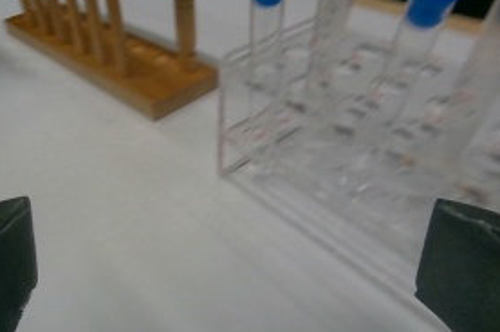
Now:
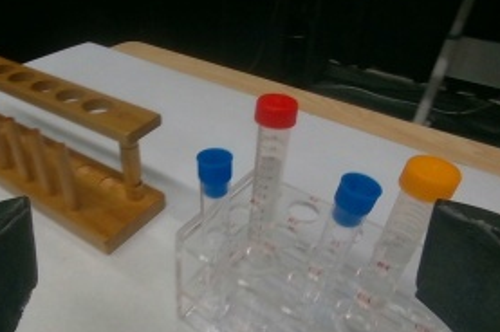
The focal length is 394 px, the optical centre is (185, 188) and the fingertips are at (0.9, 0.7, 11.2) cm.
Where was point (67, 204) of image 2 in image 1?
[119, 72]
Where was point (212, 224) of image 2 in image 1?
[262, 59]
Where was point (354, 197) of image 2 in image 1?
out of view
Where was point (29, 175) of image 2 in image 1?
[85, 49]
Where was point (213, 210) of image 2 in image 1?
[265, 44]
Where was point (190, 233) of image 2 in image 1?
[236, 61]
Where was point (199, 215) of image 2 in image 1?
[248, 45]
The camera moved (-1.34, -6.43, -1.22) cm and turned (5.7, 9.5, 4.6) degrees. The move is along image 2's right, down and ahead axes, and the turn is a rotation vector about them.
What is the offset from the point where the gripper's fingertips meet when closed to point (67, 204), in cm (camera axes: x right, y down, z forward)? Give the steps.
Match in image 1: (119, 72)
Lens distortion: small
Without the rotation = (119, 72) rotated by (-5.7, -9.5, -4.6) degrees = (44, 118)
Shift in y = 118 - 204 = -86 px
Pixels from centre = 118 - 188 = -70 px
Depth = (focal length * move down - pixels from centre * move ahead) / shift = (394 * (-6.43) - (-70) * (-1.22)) / (-86) = (-2533.42 - 85.4) / (-86) = -2618.82 / (-86) = 30.5 cm
Right of the camera = (x - centre x) * depth / focal length = (67 - 185) * 30.5 / 394 = -9.1 cm
Down from the camera = (y - centre y) * depth / focal length = (204 - 188) * 30.5 / 394 = 1.2 cm
Offset = (right, down, depth) - fingertips = (-9.1, 1.2, 30.5) - (0.9, 0.7, 11.2) = (-10.0, 0.5, 19.3) cm
Between the fingers? no
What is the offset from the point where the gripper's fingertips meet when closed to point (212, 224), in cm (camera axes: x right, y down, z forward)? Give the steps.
Match in image 1: (262, 59)
Lens distortion: small
Without the rotation = (262, 59) rotated by (-5.7, -9.5, -4.6) degrees = (186, 100)
Shift in y = 100 - 224 = -124 px
Pixels from centre = 100 - 188 = -88 px
Depth = (focal length * move down - pixels from centre * move ahead) / shift = (394 * (-6.43) - (-88) * (-1.22)) / (-124) = (-2533.42 - 107.36) / (-124) = -2640.78 / (-124) = 21.3 cm
Right of the camera = (x - centre x) * depth / focal length = (212 - 185) * 21.3 / 394 = 1.5 cm
Down from the camera = (y - centre y) * depth / focal length = (224 - 188) * 21.3 / 394 = 1.9 cm
Offset = (right, down, depth) - fingertips = (1.5, 1.9, 21.3) - (0.9, 0.7, 11.2) = (0.6, 1.2, 10.1) cm
Between the fingers? no
